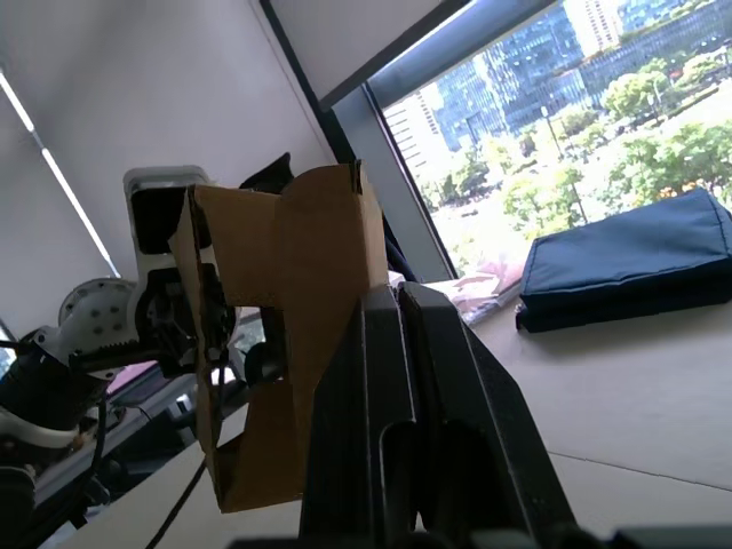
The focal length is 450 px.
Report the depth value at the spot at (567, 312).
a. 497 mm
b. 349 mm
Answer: a
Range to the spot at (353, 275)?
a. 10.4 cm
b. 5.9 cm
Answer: a
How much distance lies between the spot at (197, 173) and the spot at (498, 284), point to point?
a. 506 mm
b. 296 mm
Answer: a
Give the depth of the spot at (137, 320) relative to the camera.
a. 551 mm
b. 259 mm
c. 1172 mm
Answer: b
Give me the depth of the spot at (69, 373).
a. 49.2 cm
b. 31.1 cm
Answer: b
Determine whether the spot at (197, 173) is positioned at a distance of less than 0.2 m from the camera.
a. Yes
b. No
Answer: b
